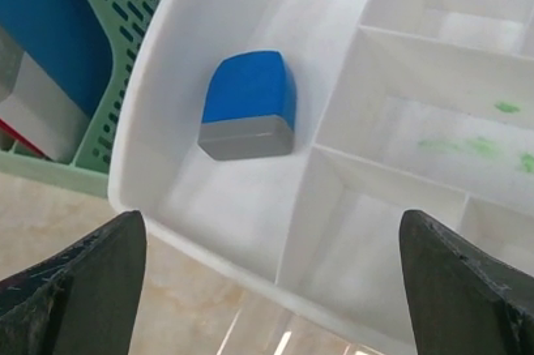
Can I get the width of the blue-and-grey eraser located at x=247, y=131? Round it.
Roughly 5 cm.
What's the distance to the blue-and-grey eraser located at x=247, y=131 from the camera position? Round it.
Roughly 27 cm.
Give me the direct distance from the blue-and-grey eraser located at x=247, y=131 to the white organizer located at x=530, y=48. Round it.
Roughly 13 cm.
What's the depth to the white organizer located at x=530, y=48? Round it.
Roughly 21 cm.
